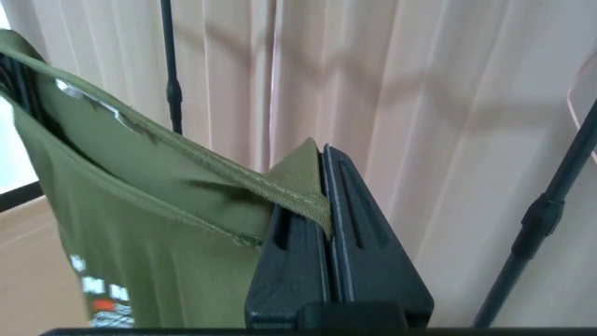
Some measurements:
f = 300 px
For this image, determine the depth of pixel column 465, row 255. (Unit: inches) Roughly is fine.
It's about 30 inches away.

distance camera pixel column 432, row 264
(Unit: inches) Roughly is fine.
It's roughly 32 inches from the lens.

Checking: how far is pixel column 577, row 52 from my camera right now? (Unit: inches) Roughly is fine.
20 inches from the camera.

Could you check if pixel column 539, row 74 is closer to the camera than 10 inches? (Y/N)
N

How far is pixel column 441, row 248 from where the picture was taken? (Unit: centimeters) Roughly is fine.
I'd say 79 centimeters.

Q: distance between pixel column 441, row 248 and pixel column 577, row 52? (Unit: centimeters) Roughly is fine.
Looks like 51 centimeters.

